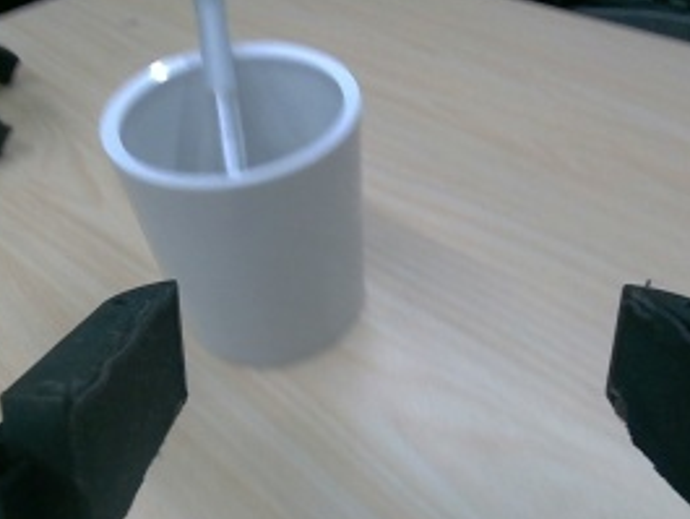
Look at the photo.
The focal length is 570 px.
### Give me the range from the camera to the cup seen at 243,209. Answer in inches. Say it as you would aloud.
seven inches

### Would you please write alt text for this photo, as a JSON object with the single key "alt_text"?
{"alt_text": "A pale grey cylindrical cup with a thin, light-coloured stick in it on a light wood-grain surface, seen between two dark gripper fingers."}

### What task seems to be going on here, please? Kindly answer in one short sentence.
The gripper may be putting a slim stick-like object into a container or taking it out, though a single photo can't confirm which.

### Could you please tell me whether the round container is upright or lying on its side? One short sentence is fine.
The round container is standing upright.

